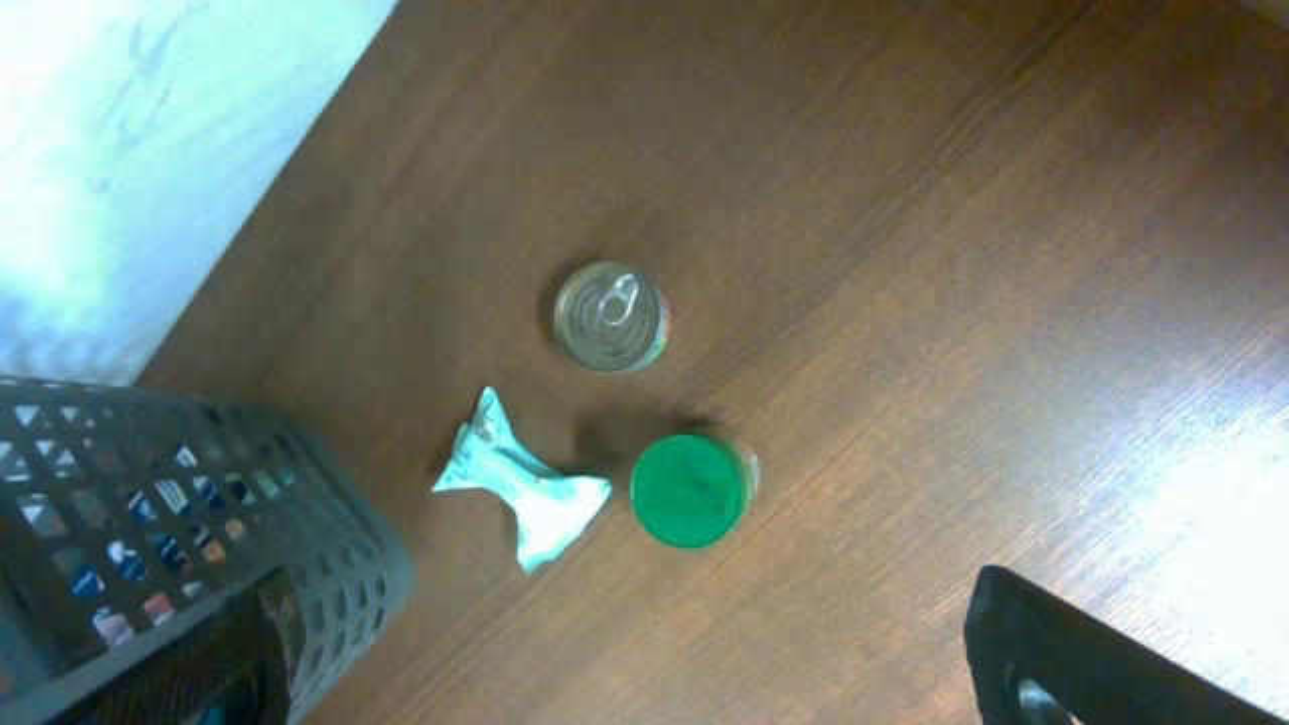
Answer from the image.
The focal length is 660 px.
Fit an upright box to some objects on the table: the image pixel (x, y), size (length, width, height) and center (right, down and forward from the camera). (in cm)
1. light blue candy wrapper: [552, 508], [11.6, 7.8, 4.7], [-9.0, 8.5, 47.0] cm

